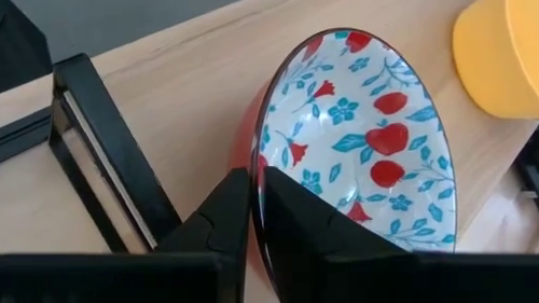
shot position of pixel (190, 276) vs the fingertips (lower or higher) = lower
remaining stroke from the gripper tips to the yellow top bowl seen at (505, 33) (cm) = 15
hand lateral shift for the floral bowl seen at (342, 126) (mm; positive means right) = +44
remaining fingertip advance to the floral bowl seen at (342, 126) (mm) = 56
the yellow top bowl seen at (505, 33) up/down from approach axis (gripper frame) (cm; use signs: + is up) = +3
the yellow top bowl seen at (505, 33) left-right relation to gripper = right
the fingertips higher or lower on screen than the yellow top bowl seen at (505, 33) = lower
